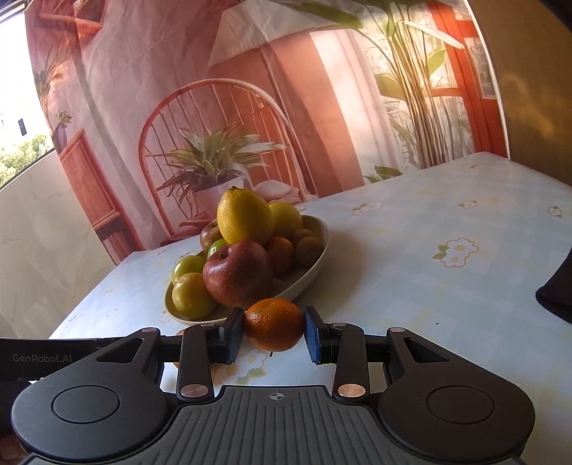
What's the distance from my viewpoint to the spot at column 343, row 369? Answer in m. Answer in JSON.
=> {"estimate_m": 0.067}
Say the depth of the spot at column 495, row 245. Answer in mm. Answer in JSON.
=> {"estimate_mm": 174}
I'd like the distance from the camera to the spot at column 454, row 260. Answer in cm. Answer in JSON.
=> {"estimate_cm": 18.8}
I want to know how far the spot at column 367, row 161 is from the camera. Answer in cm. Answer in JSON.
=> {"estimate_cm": 52.6}
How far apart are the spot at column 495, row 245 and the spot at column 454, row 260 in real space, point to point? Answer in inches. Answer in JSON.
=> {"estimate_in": 1.8}
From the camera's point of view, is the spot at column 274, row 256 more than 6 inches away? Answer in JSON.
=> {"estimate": true}
